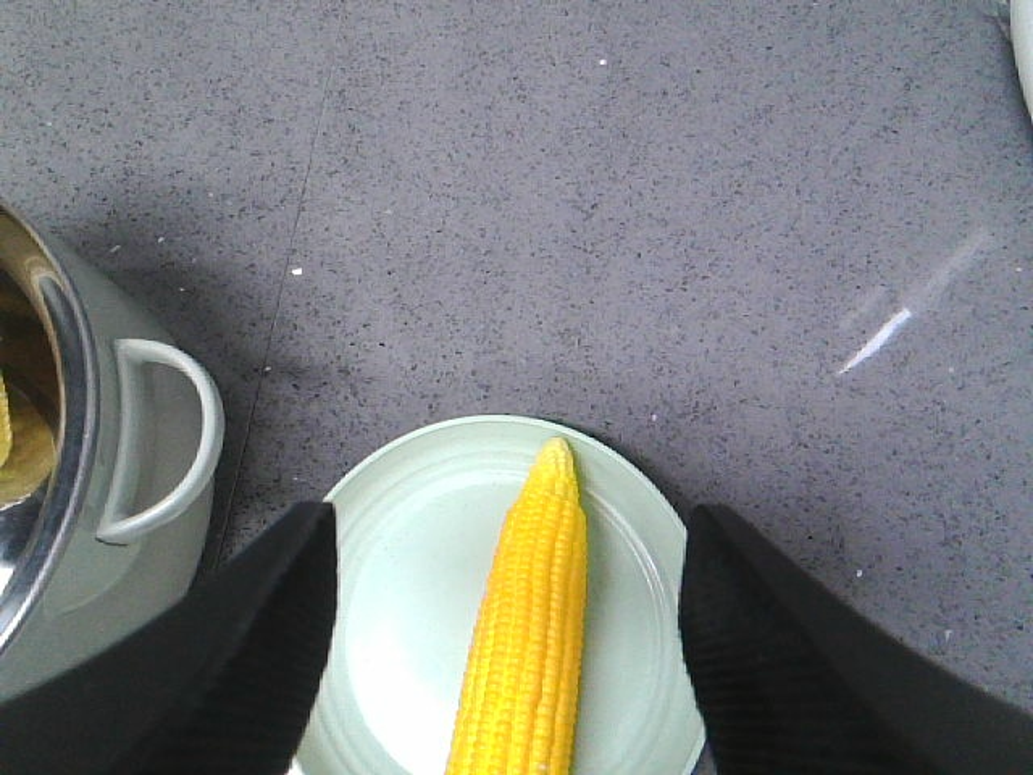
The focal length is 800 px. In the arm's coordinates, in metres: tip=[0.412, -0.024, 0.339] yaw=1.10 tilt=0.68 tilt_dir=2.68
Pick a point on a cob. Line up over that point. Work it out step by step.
Cob: pixel (518, 701)
Where the gripper would land: (506, 600)
Offset right in the image ≈ 0.005 m
Offset up in the image ≈ -0.039 m
Image right, in the arm's axes = (cos(yaw), sin(yaw)) = (cos(1.10), sin(1.10)) = (0.454, 0.891)
Image up, in the arm's axes = (-sin(yaw), cos(yaw)) = (-0.891, 0.454)
Move = offset right × image right + offset up × image up = 0.005 × (0.454, 0.891) + (-0.039) × (-0.891, 0.454) = (0.037, -0.013) m
Target = tip + move = (0.412, -0.024) + (0.037, -0.013) = (0.449, -0.037) m
Distance to move = √(0.037² + (-0.013)²) = 0.039 m
Lined up already (within 0.02 m)? 0.039 ≥ 0.02, so no
